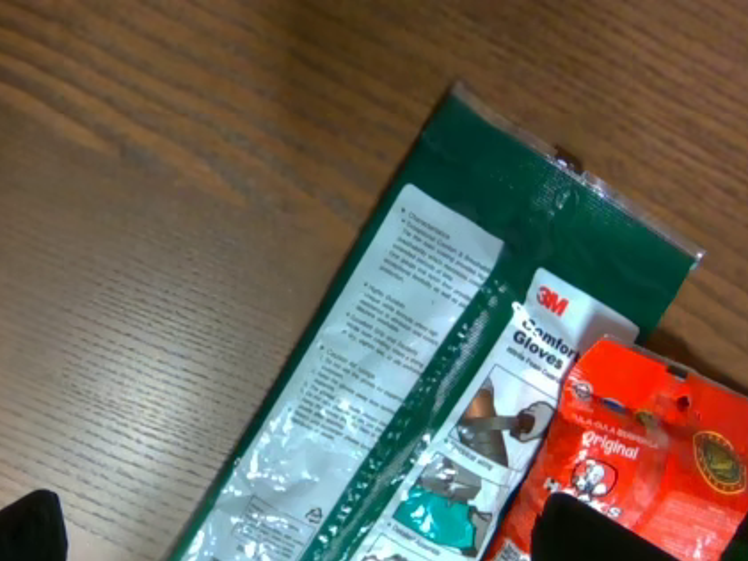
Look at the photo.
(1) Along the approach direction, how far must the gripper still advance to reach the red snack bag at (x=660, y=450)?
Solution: Approximately 0.129 m
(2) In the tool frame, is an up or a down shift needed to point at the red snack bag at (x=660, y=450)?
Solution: Down
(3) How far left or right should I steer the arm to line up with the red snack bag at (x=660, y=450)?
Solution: Right: 0.159 m
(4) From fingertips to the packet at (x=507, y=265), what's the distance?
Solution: Approximately 0.190 m
